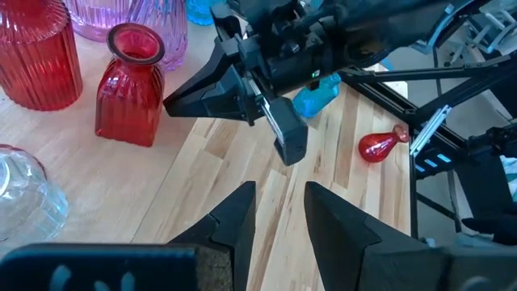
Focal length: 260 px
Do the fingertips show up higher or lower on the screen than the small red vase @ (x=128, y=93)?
Lower.

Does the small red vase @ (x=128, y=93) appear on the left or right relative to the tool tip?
Left.

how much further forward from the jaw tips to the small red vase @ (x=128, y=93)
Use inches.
4 in.

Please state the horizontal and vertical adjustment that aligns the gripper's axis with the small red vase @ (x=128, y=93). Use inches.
Left by 4 in, up by 1 in.

